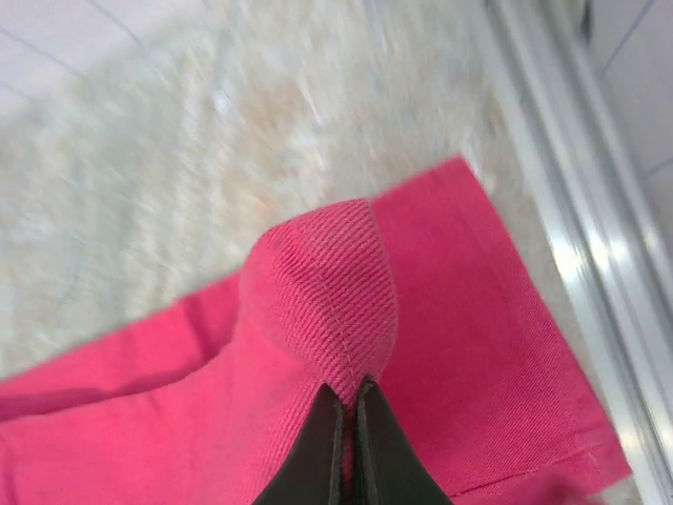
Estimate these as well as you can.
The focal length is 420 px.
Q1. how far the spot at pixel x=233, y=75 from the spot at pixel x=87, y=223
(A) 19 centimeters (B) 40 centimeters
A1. (A) 19 centimeters

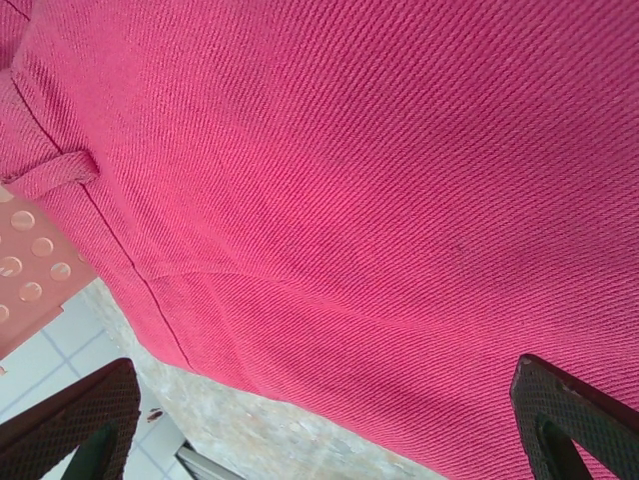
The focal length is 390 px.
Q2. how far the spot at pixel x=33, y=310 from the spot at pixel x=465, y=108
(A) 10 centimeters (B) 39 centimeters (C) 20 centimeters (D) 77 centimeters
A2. (C) 20 centimeters

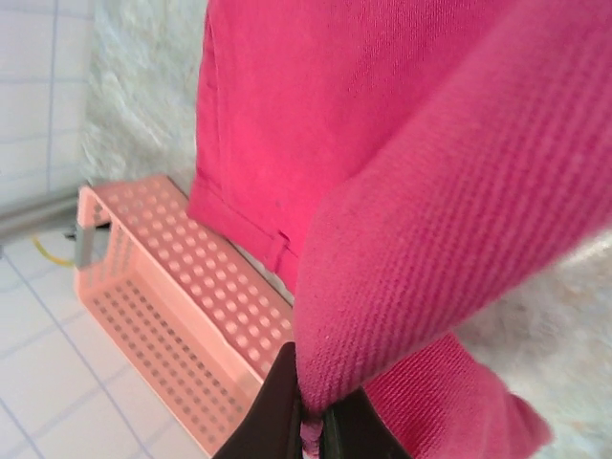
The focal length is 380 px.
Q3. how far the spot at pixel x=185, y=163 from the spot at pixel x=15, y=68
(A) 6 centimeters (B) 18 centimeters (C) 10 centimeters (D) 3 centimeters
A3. (B) 18 centimeters

